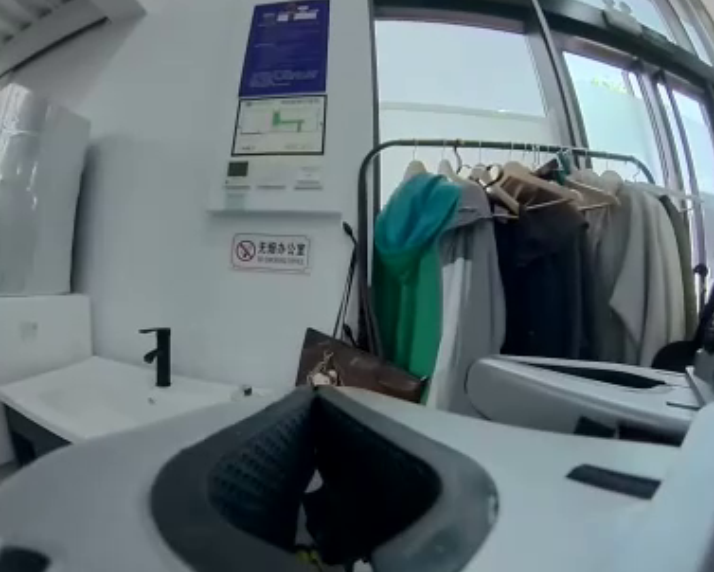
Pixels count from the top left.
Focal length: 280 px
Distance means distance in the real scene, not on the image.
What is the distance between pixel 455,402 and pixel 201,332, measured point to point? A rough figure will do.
74 centimetres
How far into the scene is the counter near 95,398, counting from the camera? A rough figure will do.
55 centimetres
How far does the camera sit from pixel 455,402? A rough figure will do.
54 centimetres
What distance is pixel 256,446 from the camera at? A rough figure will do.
8 centimetres
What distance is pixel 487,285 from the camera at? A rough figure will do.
54 centimetres
